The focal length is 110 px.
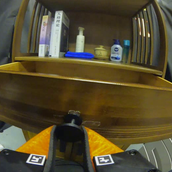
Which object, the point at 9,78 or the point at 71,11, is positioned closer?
the point at 9,78

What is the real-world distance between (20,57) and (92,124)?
347 millimetres

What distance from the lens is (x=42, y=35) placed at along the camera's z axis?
41.2 centimetres

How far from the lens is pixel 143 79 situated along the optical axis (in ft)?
1.263

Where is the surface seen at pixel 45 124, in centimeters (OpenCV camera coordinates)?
(-7.1, 8.2, 17.3)

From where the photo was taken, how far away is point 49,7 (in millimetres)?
459

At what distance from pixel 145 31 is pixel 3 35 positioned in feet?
3.389

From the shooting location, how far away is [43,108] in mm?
161

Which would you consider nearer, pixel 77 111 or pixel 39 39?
pixel 77 111

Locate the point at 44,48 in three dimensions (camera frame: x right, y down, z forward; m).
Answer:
(-0.184, -0.197, 0.432)

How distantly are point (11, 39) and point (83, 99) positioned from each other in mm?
979

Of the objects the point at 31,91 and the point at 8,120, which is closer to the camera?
the point at 31,91

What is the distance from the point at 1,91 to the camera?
0.513ft

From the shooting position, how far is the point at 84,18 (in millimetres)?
562

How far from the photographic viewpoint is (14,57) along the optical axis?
0.320 m

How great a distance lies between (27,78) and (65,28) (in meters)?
0.462

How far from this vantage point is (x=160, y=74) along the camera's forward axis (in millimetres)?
294
